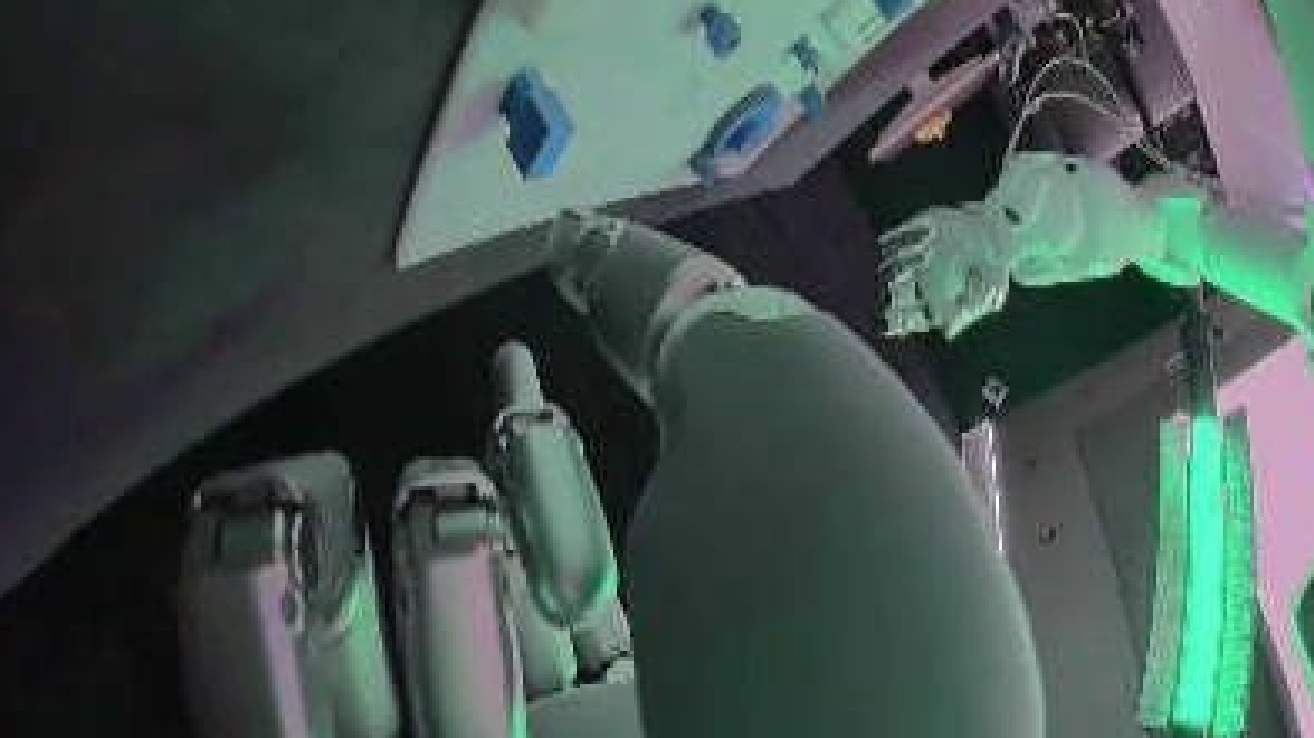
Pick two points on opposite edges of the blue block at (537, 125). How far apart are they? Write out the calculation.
Actual span ~ 3.0 cm
Edge pixels: (524, 71), (549, 172)
Apparent span = sqrt((549 - 524)**2 + (172 - 71)**2) = 104 px
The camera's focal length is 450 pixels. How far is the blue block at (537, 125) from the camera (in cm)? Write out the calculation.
Depth = focal length * actual span / apparent span = 450 * 3.0 / 104 = 13.0 cm
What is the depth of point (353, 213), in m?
0.139
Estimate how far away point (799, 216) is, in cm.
161.5
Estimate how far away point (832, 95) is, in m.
0.411
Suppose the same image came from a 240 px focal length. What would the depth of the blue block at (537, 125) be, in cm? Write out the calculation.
Depth = focal length * actual span / apparent span = 240 * 3.0 / 104 = 6.9 cm
